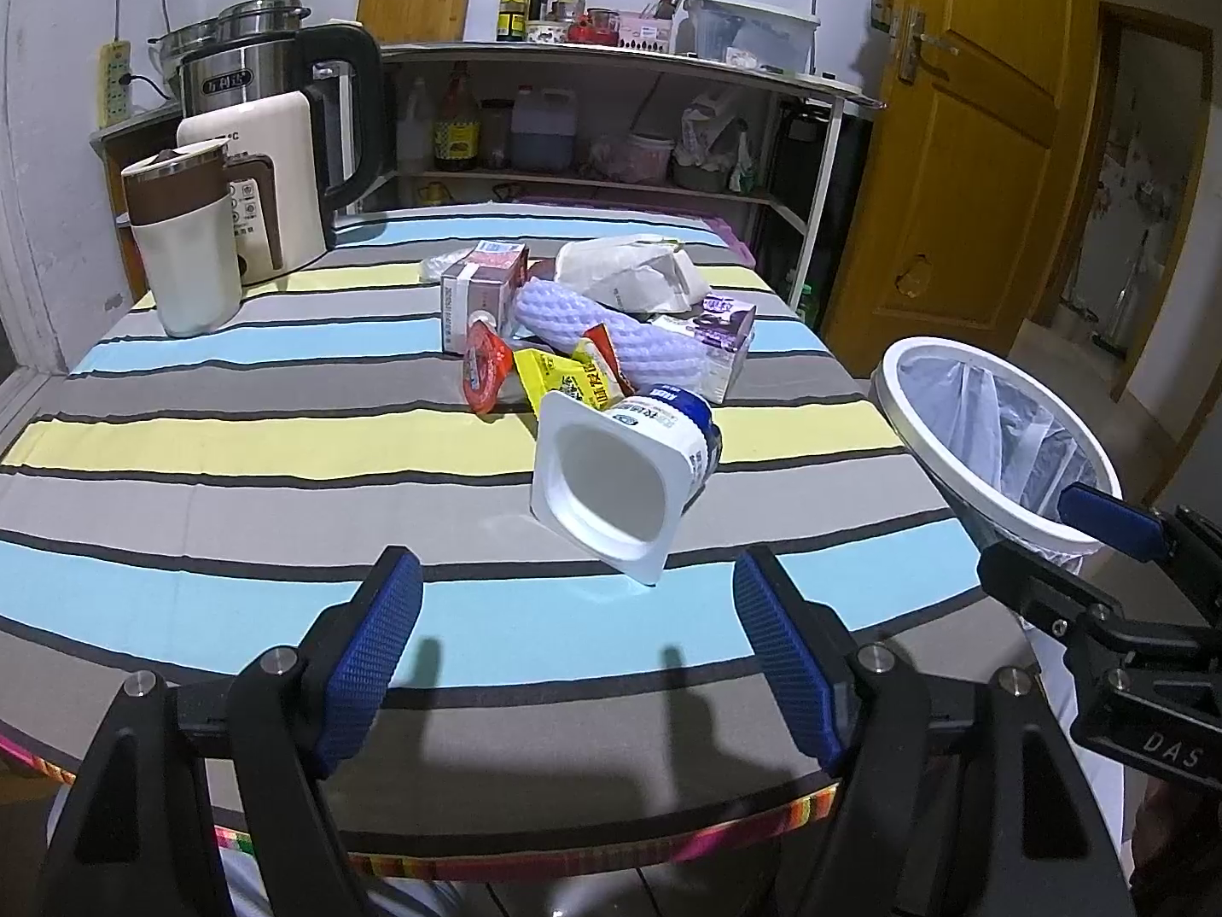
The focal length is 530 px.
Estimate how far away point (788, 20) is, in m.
0.910
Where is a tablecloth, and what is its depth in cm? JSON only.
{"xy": [247, 440], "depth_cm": 23.5}
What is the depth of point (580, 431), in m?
0.189
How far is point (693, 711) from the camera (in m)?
0.152
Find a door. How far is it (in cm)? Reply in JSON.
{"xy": [980, 99], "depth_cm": 82.5}
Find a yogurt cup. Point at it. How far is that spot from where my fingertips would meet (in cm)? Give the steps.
Where the fingertips would meet: at (580, 549), depth ~ 13.1 cm
Yogurt cup: at (622, 475), depth ~ 18.7 cm
Forward = object depth - fingertip depth = 18.7 - 13.1 = 5.6 cm
Right of the fingertips ~ 1.5 cm
Down from the fingertips ~ -1.2 cm
Distance = sqrt(forward**2 + right**2 + down**2) = sqrt(5.6**2 + 1.5**2 + (-1.2)**2) = 5.9 cm
